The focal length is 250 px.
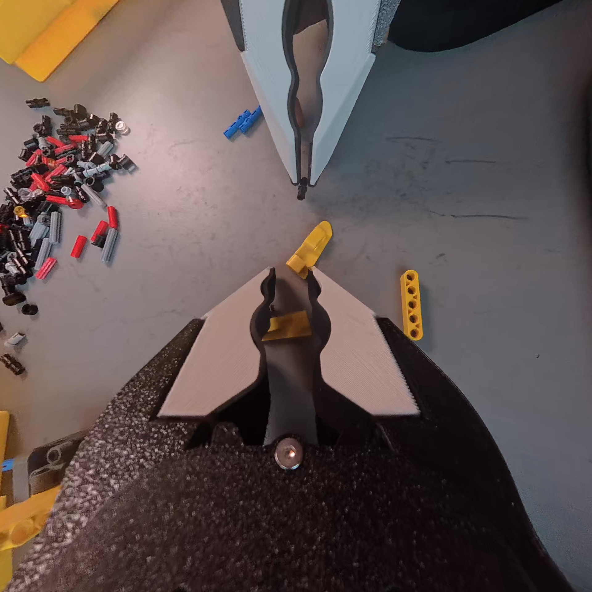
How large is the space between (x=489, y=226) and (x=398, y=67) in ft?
0.425

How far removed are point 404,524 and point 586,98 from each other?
260 mm

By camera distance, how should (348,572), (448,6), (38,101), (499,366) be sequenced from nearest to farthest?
1. (348,572)
2. (499,366)
3. (448,6)
4. (38,101)

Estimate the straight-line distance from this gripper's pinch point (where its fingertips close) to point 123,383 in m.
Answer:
0.128

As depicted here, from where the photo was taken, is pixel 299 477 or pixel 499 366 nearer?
pixel 299 477

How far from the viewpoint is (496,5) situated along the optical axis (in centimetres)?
16.0

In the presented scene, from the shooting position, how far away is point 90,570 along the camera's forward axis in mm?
38

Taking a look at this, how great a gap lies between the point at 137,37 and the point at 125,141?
0.320 ft

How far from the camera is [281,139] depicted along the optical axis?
139 mm

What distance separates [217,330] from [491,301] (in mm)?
150

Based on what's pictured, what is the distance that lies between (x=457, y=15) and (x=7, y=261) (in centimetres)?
34.6

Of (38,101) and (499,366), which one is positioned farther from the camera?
(38,101)

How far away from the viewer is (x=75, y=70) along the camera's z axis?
20.5 centimetres

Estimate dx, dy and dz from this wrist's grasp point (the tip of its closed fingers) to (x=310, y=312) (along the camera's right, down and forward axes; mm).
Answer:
(9, 25, -1)

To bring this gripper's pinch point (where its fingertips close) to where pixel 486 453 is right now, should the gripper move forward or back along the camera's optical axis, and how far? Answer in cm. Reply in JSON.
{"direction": "back", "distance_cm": 9.7}

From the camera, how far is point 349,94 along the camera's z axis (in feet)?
0.405

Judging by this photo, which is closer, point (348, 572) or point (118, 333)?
point (348, 572)

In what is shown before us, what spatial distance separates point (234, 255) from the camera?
0.536 feet

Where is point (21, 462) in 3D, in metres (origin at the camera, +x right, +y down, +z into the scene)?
(-0.131, 0.079, 0.118)

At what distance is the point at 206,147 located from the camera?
0.180 metres

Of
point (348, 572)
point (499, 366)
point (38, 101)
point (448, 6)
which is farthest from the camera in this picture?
point (38, 101)

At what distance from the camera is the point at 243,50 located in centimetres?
11.9

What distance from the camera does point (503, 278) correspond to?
0.144 m

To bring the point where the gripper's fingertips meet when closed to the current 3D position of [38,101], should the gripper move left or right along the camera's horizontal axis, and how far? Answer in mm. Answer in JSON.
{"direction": "left", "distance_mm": 205}

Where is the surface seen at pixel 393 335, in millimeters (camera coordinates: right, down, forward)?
(35, 14, 88)

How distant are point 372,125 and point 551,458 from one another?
21.8 cm

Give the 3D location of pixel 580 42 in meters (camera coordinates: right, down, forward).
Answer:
(0.188, -0.168, 0.164)
